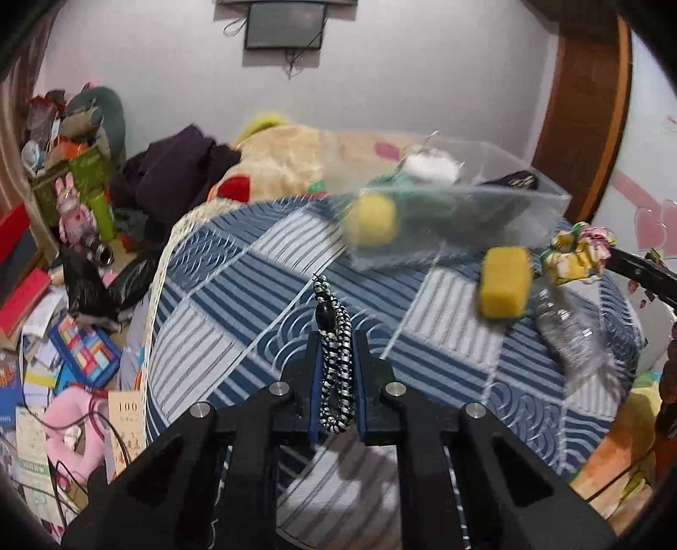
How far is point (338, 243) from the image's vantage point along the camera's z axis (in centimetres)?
22.9

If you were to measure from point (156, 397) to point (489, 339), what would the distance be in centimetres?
23.8

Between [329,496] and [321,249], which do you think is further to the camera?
[321,249]

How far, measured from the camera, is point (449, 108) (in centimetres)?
136.9

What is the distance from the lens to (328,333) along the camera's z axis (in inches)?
4.74

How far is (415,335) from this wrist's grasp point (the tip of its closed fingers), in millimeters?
64

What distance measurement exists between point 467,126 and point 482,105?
22.4cm

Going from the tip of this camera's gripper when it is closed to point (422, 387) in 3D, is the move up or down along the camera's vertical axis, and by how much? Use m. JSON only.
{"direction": "down", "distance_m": 0.034}

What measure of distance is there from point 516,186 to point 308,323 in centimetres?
21.2

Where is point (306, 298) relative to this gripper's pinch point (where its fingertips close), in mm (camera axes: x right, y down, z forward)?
(-24, -17, 55)

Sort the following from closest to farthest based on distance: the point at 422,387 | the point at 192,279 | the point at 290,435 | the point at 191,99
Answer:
the point at 290,435
the point at 422,387
the point at 192,279
the point at 191,99

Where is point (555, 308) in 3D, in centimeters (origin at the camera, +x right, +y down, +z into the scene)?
(16.9, 2.7, 15.0)

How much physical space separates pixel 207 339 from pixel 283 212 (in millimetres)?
158

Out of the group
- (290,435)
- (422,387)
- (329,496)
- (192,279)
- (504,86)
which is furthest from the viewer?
(504,86)

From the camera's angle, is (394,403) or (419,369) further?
(419,369)

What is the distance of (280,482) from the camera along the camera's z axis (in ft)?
0.326

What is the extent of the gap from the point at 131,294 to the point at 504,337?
0.601 meters

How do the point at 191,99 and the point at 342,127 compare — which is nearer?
the point at 191,99

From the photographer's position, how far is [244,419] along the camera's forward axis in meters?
0.064

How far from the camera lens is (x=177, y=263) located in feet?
0.708

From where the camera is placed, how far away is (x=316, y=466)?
0.354 feet

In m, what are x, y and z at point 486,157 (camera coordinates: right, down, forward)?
(0.218, -0.173, 0.312)

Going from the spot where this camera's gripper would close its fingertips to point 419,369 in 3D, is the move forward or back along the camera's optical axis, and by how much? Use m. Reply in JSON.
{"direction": "forward", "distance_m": 0.020}

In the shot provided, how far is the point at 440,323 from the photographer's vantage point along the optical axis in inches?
6.87

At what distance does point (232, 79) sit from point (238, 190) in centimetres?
103.4

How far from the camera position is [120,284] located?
40.7 centimetres

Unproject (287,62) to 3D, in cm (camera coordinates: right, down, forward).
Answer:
(-27.4, -112.3, 102.3)
